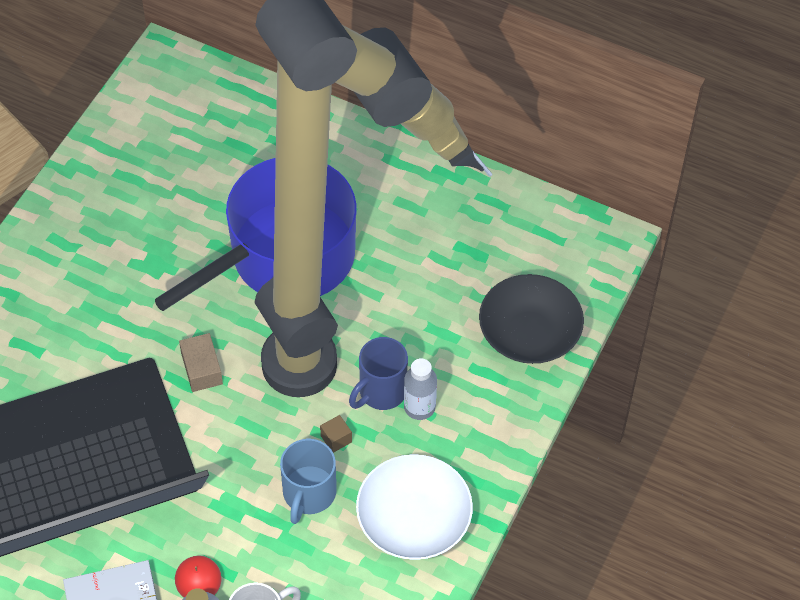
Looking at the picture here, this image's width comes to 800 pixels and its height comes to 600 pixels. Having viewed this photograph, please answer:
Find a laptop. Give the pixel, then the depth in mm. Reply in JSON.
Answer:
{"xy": [89, 455], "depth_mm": 2813}

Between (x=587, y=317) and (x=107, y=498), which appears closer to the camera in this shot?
(x=107, y=498)

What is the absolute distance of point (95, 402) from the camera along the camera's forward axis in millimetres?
2861

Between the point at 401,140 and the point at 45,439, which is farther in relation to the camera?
the point at 401,140

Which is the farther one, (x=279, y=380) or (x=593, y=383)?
(x=593, y=383)

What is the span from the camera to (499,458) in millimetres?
2830

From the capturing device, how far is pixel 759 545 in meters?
3.55

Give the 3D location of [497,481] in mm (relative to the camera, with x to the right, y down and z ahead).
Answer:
(143, 267, 2810)

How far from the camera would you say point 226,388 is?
289.0 centimetres

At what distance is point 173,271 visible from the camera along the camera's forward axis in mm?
3001

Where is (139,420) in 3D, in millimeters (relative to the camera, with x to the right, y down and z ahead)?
(-388, 179, 2844)

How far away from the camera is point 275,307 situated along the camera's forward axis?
2743mm

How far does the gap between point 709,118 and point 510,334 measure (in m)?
1.32

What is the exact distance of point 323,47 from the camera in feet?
7.36

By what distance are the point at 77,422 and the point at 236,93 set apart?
66.6cm

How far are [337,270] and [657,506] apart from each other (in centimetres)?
96.8

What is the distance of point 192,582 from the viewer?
265.8 cm

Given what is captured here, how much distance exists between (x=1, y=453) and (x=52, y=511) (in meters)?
0.13

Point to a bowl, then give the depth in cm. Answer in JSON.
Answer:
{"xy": [531, 318], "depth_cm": 295.7}
